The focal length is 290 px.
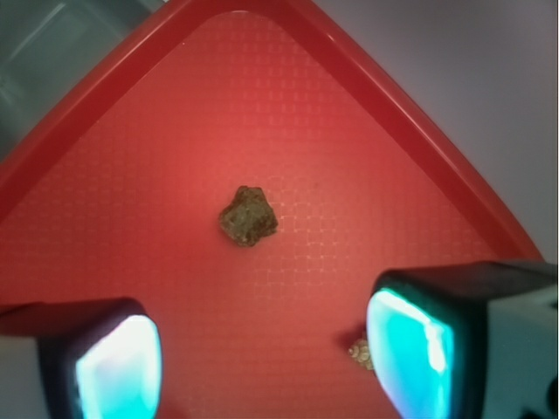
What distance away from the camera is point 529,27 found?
20.5 cm

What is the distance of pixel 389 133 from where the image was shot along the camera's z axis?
0.612 ft

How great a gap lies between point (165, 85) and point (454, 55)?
0.676 feet

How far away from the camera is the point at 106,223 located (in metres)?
0.175

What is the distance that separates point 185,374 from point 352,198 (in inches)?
5.95

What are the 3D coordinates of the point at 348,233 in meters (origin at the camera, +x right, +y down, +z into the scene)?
(0.052, 0.013, 0.183)

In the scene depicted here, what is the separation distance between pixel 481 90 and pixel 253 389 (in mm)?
261

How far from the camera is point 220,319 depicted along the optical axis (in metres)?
0.176

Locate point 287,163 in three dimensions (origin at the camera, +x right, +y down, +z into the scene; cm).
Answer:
(1.4, -3.2, 18.3)

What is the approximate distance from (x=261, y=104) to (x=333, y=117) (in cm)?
4.7

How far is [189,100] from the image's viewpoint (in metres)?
0.181

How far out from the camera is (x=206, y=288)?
0.176 m

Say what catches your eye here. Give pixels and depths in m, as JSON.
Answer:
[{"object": "rock", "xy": [249, 216], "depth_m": 0.162}]

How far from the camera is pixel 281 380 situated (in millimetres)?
176

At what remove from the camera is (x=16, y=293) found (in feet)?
0.558
